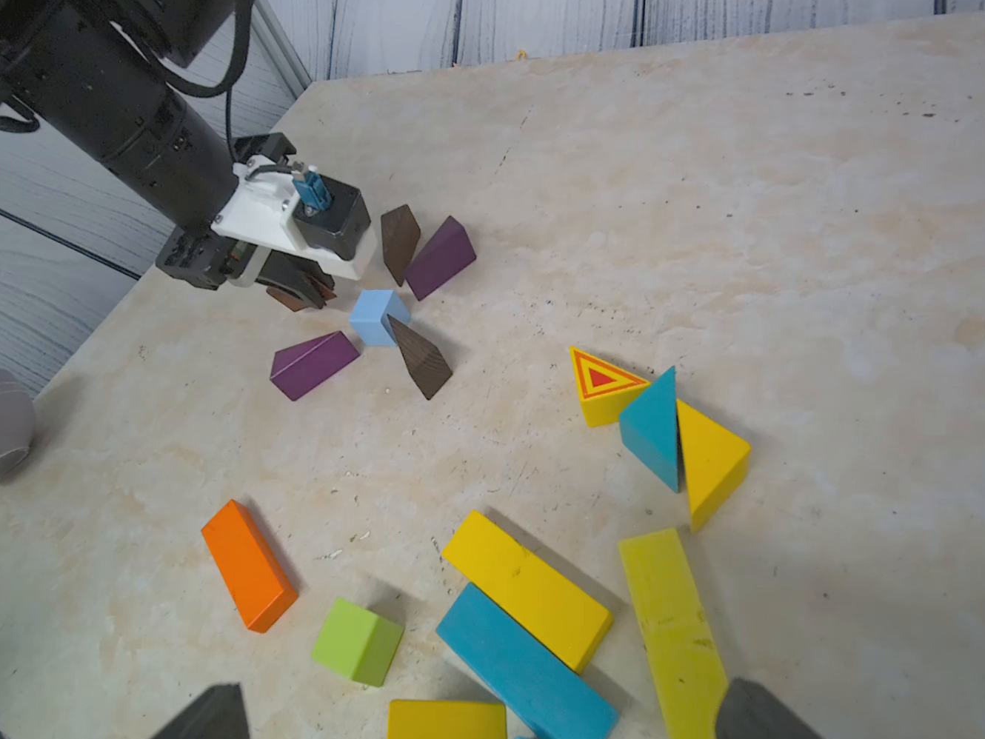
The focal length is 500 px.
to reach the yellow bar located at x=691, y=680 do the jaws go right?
yes

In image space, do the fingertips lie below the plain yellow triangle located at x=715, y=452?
yes

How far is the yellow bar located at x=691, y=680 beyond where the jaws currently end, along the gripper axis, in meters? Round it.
0.07

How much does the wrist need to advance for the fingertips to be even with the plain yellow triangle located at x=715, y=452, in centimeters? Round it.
14

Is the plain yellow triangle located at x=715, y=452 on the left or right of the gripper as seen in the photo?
right

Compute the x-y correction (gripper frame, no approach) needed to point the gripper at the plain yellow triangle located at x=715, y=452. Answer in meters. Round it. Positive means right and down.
0.11, 0.03

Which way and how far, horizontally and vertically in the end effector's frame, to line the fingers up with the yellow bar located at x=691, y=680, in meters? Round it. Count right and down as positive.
0.08, 0.10

